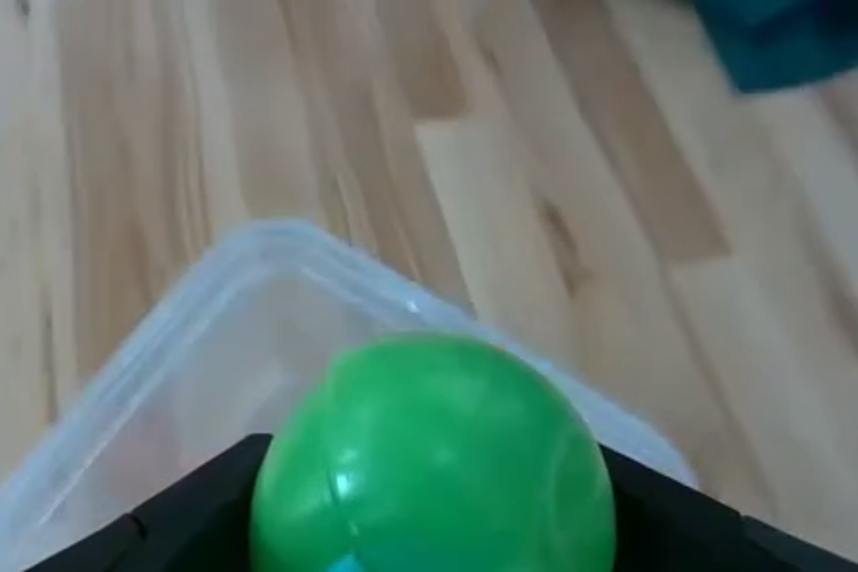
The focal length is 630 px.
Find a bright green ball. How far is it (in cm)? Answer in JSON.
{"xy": [435, 524], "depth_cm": 6.9}
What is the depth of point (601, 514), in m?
0.08
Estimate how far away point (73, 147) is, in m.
0.29
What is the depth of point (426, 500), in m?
0.07
